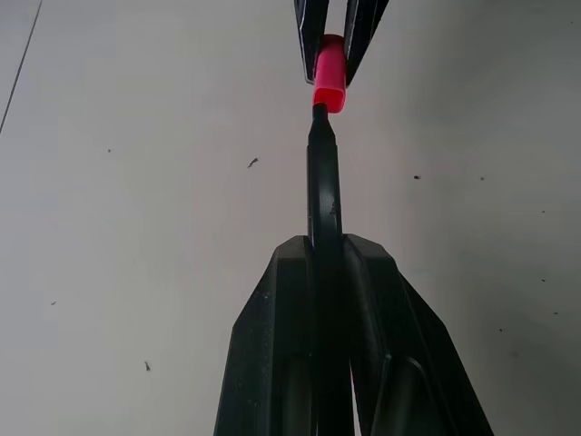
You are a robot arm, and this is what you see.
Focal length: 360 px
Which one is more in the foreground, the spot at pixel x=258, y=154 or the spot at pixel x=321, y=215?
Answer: the spot at pixel x=321, y=215
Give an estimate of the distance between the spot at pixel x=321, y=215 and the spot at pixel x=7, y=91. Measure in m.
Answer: approximately 0.241 m
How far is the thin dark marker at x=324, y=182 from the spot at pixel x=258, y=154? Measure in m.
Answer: approximately 0.079 m
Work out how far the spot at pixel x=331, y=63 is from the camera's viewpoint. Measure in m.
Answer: approximately 0.106 m
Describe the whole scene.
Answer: Black gripper jaws at the bottom hold a thin dark pen-like object that points up toward a bright pink hollow piece. Another pair of black jaws at the top edge holds the pink piece. Behind them is a pale surface with scattered small dark specks and a thin dark line at the upper left.
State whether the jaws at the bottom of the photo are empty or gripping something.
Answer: Gripping something
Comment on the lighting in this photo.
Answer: Dim and soft, darker toward the right
